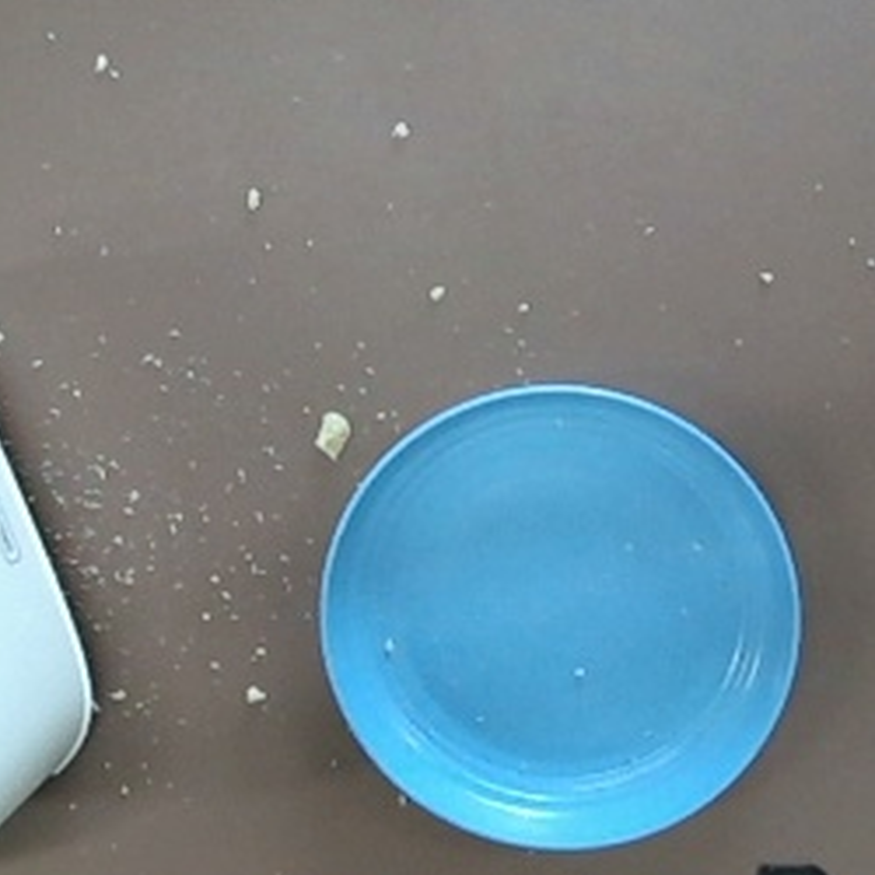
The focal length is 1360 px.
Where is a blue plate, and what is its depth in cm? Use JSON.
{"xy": [561, 586], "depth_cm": 57.7}
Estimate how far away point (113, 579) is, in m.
0.599
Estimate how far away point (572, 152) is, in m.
0.562
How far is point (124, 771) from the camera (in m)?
0.609
